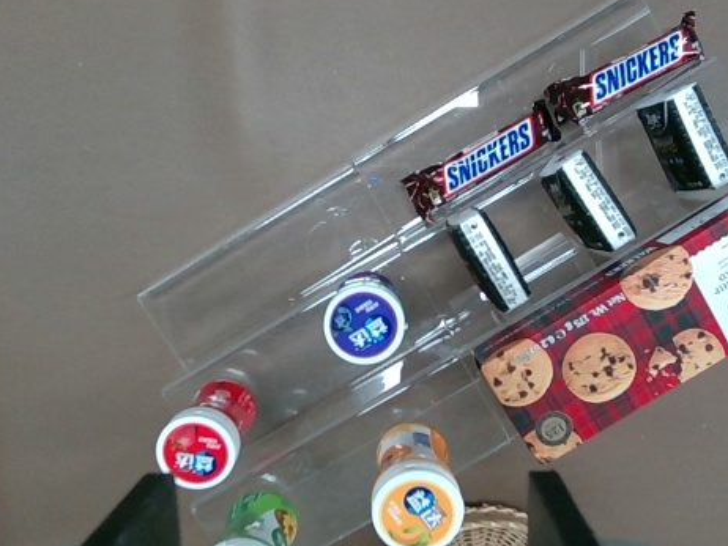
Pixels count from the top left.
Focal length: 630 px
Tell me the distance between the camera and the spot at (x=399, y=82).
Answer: about 0.558m
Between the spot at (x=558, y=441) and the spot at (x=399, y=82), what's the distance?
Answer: about 0.332m
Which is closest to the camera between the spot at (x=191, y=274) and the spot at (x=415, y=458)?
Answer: the spot at (x=415, y=458)
